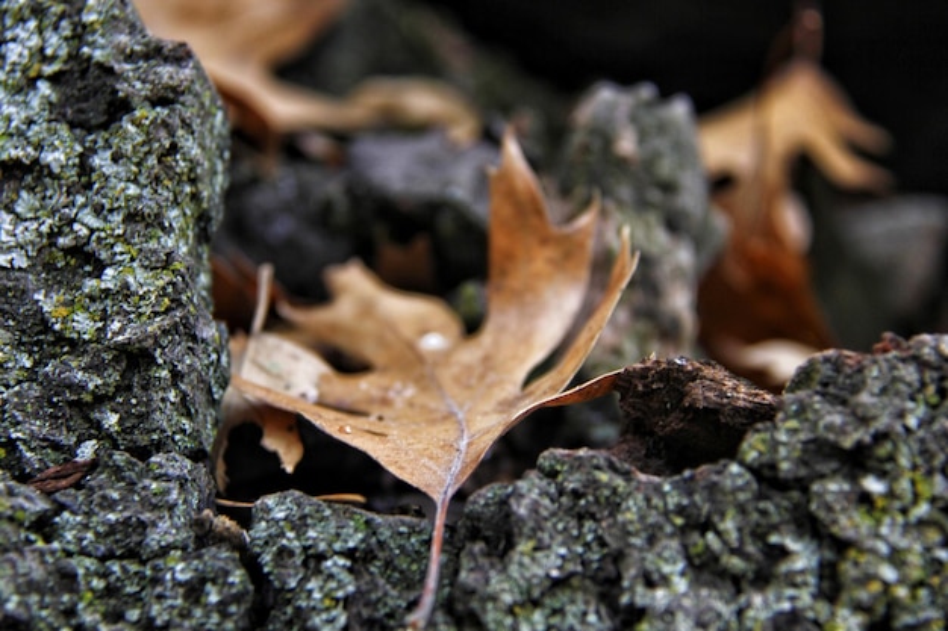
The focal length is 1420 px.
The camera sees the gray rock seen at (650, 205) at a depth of 0.357 m.
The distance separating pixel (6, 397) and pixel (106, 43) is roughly 0.071 m.
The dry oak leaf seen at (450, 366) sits 0.305 m from the camera.
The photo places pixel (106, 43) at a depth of 0.272 m.
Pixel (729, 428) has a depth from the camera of 0.248 m.
